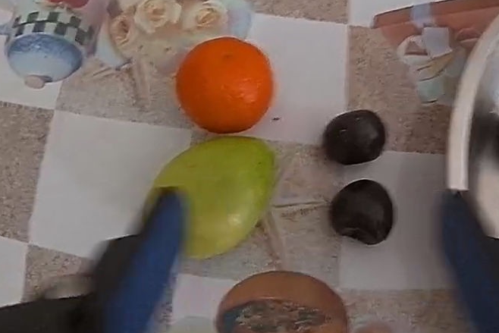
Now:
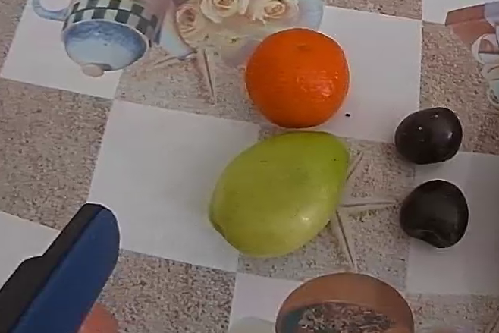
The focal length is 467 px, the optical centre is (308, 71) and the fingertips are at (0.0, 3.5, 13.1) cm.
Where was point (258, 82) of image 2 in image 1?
[186, 90]
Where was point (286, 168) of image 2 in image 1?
[214, 172]
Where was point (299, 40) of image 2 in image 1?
[224, 49]
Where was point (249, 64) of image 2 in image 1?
[179, 72]
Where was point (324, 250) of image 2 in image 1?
[258, 249]
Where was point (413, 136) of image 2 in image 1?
[338, 138]
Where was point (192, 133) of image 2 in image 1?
[128, 141]
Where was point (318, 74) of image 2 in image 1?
[242, 82]
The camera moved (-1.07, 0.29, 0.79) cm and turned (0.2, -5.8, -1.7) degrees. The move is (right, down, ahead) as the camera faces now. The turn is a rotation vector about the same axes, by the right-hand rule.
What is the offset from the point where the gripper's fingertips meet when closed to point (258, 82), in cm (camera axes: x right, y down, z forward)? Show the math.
Match in image 1: (186, 90)
Lens distortion: too large to triangulate
Depth ≈ 17.3 cm
Right of the camera = (x - centre x) · depth / focal length = (258 - 308) · 17.3 / 467 = -1.9 cm
Down from the camera = (y - centre y) · depth / focal length = (82 - 71) · 17.3 / 467 = 0.4 cm
Offset = (right, down, depth) - fingertips = (-1.9, 0.4, 17.3) - (0.0, 3.5, 13.1) = (-1.9, -3.1, 4.2) cm
Would closing now pinch that exact spot? no
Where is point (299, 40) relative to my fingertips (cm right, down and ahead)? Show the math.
Match in image 1: (224, 49)
Lens distortion: small
With the camera's turn undone = (224, 49) rotated by (-0.2, 5.8, 1.7) degrees = (273, 49)
Disparity in x = 273 - 299 = -26 px
Pixels from centre = 273 - 308 = -35 px
Depth = (focal length · move right - pixels from centre · move ahead) / disparity = (467 · (-1.07) - (-35) · 0.79) / (-26) = (-499.69 - (-27.65)) / (-26) = -472.04 / (-26) = 18.2 cm
Right of the camera = (x - centre x) · depth / focal length = (299 - 308) · 18.2 / 467 = -0.4 cm
Down from the camera = (y - centre y) · depth / focal length = (40 - 71) · 18.2 / 467 = -1.2 cm
Offset = (right, down, depth) - fingertips = (-0.4, -1.2, 18.2) - (0.0, 3.5, 13.1) = (-0.4, -4.7, 5.1) cm
Would closing now pinch that exact spot? no
